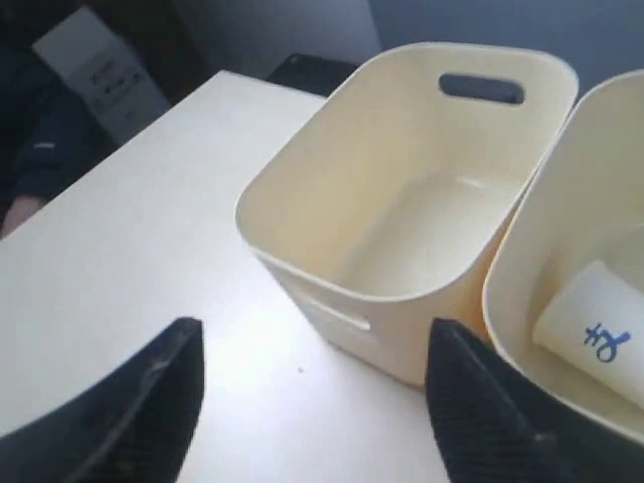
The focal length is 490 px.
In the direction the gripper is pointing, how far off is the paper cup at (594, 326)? about 156 mm
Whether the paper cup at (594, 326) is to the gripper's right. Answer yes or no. yes
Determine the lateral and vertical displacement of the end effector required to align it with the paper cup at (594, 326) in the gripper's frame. 166 mm to the right, 92 mm down
